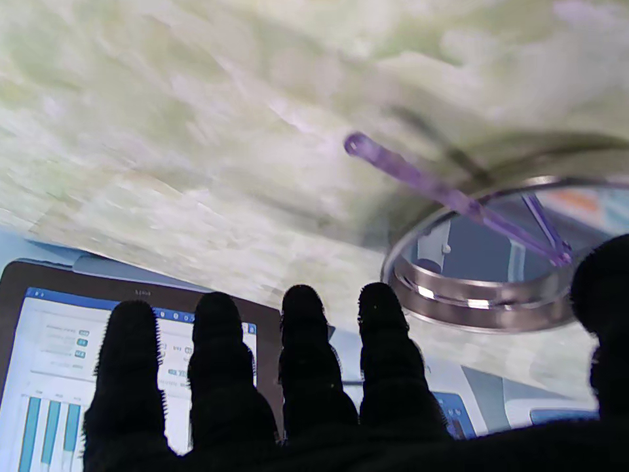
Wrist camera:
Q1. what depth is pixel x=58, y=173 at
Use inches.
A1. 9.8 in.

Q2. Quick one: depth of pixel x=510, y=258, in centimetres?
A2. 21.0 cm.

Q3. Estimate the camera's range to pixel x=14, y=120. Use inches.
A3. 8.0 in.

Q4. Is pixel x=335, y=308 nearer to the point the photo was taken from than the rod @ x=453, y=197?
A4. No.

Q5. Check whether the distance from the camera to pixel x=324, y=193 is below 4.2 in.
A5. No.

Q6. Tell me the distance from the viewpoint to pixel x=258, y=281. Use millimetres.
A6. 368 mm.

